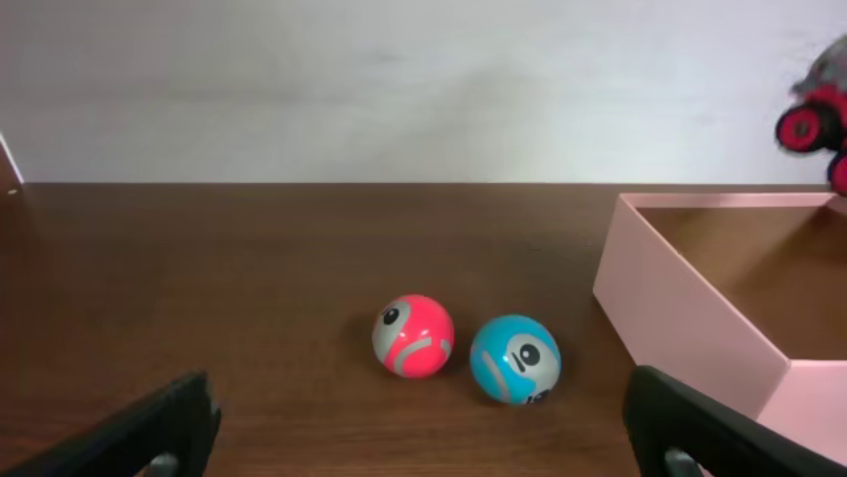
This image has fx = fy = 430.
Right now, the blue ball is 18 cm from the gripper tips.
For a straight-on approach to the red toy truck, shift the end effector 25 cm right and 2 cm up.
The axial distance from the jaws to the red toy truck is 21 cm.
